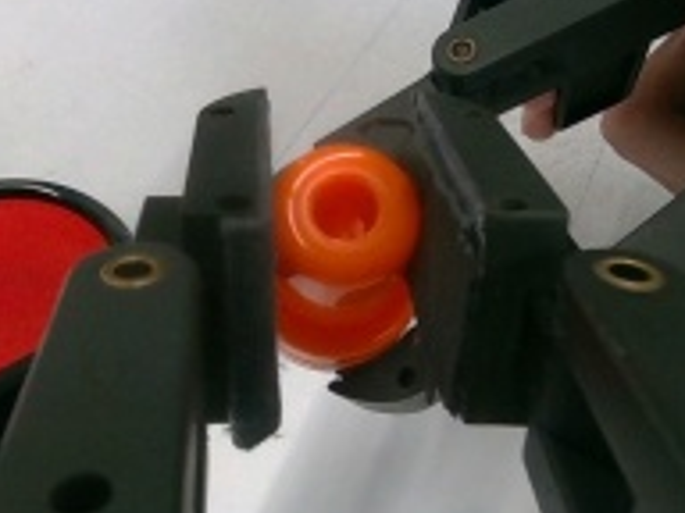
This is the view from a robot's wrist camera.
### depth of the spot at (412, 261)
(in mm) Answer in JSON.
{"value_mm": 106}

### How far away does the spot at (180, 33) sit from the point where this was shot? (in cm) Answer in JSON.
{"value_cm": 26.8}

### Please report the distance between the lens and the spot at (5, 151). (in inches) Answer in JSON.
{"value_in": 8.8}

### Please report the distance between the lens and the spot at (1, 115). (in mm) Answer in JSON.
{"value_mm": 230}

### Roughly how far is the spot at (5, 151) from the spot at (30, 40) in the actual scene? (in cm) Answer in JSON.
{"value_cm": 4.9}

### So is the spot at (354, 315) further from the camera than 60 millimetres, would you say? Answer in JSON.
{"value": true}

